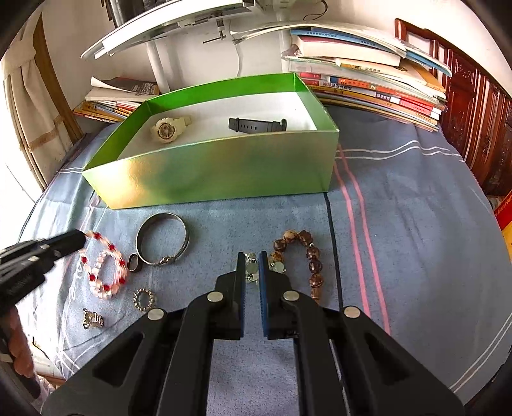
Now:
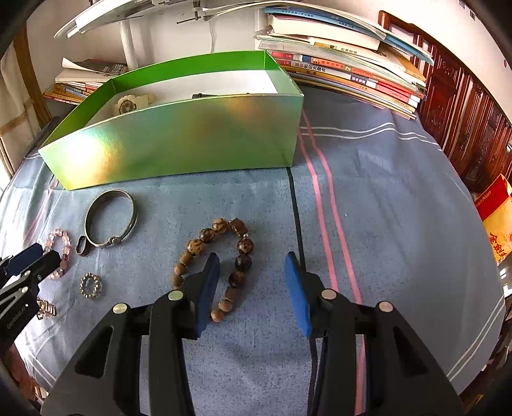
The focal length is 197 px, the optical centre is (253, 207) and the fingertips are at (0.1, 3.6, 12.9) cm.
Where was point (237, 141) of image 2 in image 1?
[280, 171]
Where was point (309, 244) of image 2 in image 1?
[344, 263]
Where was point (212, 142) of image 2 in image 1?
[258, 172]
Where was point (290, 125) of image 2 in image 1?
[327, 157]
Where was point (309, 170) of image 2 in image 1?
[343, 194]
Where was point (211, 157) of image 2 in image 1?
[255, 184]
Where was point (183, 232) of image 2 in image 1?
[235, 253]
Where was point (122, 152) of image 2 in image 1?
[167, 179]
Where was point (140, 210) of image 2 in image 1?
[192, 232]
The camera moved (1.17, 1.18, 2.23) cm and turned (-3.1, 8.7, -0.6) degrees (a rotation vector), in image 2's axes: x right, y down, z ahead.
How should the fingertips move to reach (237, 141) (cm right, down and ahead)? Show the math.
Same point in image 1: (280, 171)
Lens distortion: too large to triangulate
Estimated depth ≈ 15.0 cm
Right of the camera ≈ -1.3 cm
Down from the camera ≈ -5.3 cm
Offset = (right, down, depth) - fingertips = (-1.3, -5.3, 15.0) - (0.1, 3.6, 12.9) = (-1.4, -8.9, 2.1) cm
Is that point where the fingertips would close? no
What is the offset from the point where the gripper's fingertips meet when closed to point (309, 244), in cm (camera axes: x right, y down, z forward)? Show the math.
Same point in image 1: (344, 263)
Lens distortion: too large to triangulate
Estimated depth ≈ 13.7 cm
Right of the camera ≈ 4.1 cm
Down from the camera ≈ 2.7 cm
Offset = (right, down, depth) - fingertips = (4.1, 2.7, 13.7) - (0.1, 3.6, 12.9) = (4.0, -0.9, 0.8) cm
Is that point where the fingertips would close? maybe
